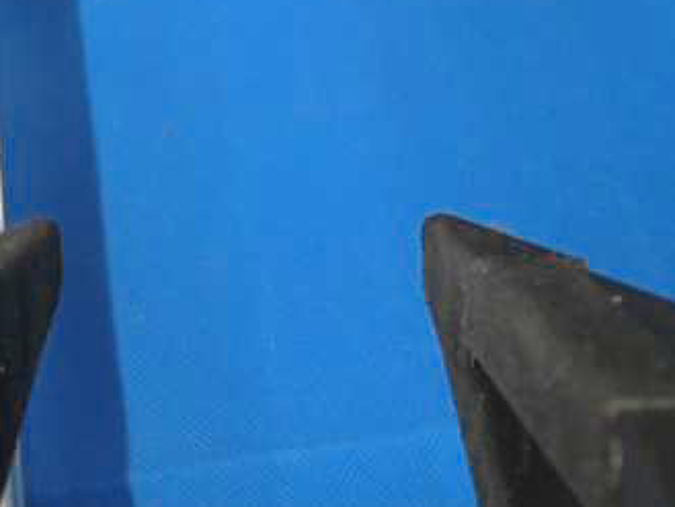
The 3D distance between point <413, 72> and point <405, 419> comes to 96 mm.
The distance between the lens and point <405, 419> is 309 mm.
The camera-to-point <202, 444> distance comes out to 304 mm.
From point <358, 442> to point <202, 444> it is 35 mm.
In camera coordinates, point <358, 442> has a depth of 306 mm.
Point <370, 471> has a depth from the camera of 304 mm.
